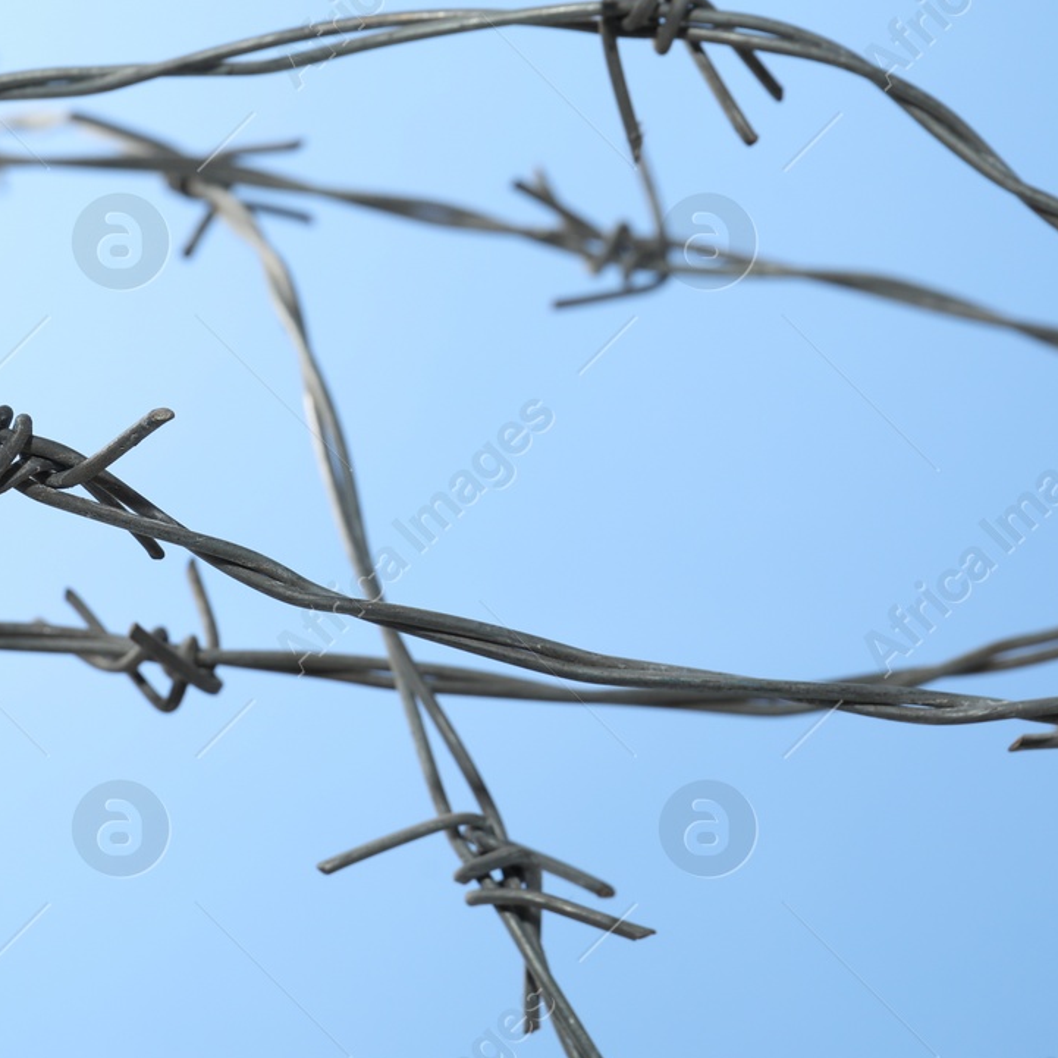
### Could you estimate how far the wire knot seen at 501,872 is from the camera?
I'd say 27.8 cm.

